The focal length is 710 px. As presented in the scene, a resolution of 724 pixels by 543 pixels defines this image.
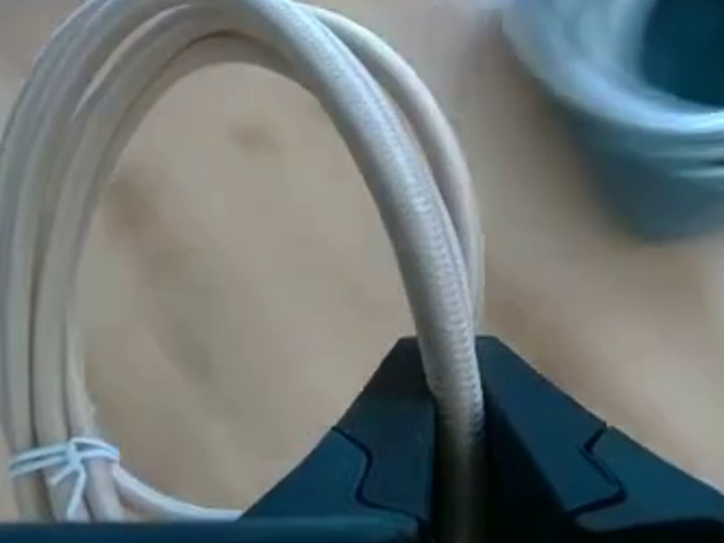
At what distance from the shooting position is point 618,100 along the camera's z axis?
0.956 ft

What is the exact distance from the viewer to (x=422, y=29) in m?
0.37

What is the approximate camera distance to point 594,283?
318 mm

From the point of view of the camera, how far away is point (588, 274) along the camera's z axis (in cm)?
32.0

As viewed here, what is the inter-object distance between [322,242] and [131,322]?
0.285 ft

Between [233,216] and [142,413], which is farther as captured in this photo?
[233,216]

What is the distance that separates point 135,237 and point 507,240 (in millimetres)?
165

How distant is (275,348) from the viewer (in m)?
0.30

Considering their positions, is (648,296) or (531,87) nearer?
(648,296)

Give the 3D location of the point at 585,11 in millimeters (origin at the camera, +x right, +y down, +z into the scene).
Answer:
(103, -119, 317)

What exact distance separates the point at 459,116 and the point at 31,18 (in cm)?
21.6

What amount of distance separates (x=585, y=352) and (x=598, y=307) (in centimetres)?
2.3

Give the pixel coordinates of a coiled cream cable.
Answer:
(227, 196)

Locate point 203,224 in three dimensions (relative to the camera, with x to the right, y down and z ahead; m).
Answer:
(-0.069, -0.021, 0.315)

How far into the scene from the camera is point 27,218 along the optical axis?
0.486 ft

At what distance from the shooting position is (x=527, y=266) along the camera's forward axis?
12.56 inches

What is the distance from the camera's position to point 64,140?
14.4 centimetres
